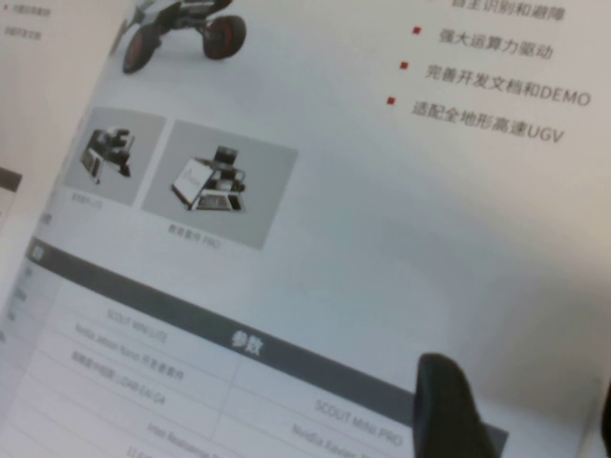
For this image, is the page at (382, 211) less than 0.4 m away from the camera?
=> Yes.
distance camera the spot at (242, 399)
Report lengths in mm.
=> About 152 mm.
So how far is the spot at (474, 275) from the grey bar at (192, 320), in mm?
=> About 77 mm.
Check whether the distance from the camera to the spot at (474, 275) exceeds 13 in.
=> No.
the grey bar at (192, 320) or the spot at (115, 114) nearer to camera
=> The grey bar at (192, 320).
